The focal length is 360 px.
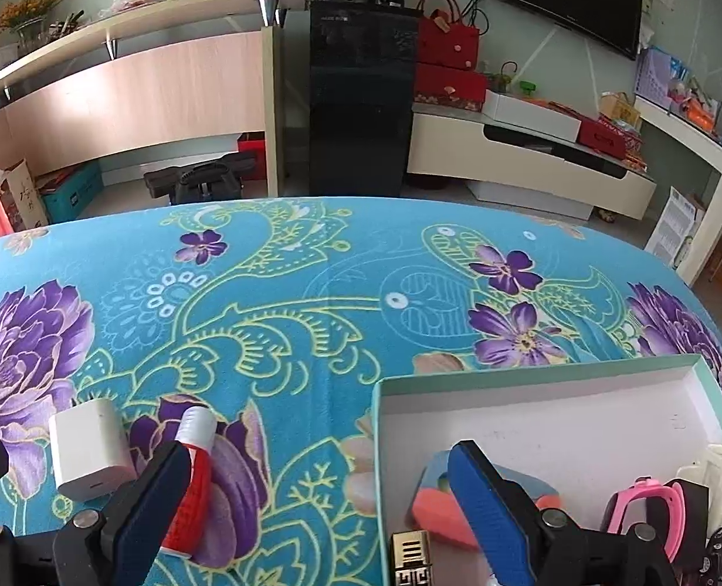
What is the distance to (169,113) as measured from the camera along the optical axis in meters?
1.084

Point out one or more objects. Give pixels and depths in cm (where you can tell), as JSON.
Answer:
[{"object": "red plastic bottle", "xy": [196, 487]}, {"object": "white plastic charger block", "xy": [91, 455], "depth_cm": 11.9}]

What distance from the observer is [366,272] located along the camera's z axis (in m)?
0.261

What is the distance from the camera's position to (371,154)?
115.5cm

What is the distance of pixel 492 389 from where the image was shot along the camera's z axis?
0.180 m

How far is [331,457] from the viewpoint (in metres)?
0.161

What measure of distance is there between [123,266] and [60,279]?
0.071 metres

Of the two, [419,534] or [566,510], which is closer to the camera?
[419,534]

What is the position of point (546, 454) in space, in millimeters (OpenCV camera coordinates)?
(107, 84, 167)

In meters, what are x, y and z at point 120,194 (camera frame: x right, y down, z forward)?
(-1.026, -0.480, 1.285)

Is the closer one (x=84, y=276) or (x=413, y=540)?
(x=413, y=540)

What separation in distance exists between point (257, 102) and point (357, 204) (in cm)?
106.8

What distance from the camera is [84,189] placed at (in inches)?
47.12

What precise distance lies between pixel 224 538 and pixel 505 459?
0.477 ft

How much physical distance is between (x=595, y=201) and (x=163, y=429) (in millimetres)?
1771

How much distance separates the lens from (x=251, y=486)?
0.478 feet

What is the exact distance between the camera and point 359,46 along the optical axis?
2.962 feet

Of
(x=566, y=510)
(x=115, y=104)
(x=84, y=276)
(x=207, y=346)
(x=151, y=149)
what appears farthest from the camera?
(x=151, y=149)
